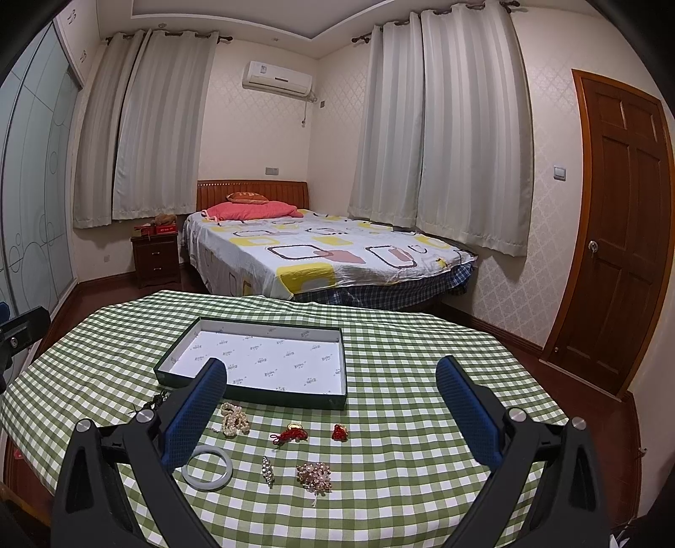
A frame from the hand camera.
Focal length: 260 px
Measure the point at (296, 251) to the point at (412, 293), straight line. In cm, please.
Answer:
61.9 cm
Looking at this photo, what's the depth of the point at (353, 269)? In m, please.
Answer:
0.978 m
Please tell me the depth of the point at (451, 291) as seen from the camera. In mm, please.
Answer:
1756 mm
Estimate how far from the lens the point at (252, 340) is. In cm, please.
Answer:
54.5 cm
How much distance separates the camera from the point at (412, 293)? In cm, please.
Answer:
126.5 cm
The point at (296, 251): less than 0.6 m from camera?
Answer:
nope
